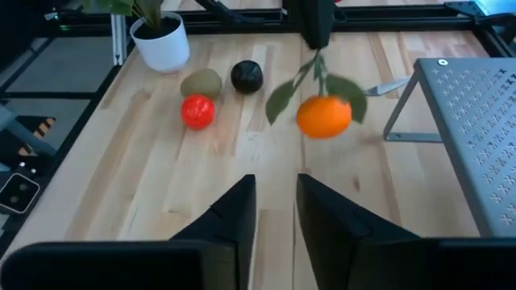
Q: Could you tell me the width of the dark ball at pixel <246, 71> (inches)? Format: JSON
A: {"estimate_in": 2.2}
Q: To pick up the red ball at pixel <197, 107>, how wide is it across (inches)? Format: JSON
A: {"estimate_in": 2.1}
Q: Compute the norm of the vector from the dark ball at pixel <246, 71> to the red ball at pixel <197, 107>. Answer in inches. Format: JSON
A: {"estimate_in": 4.1}
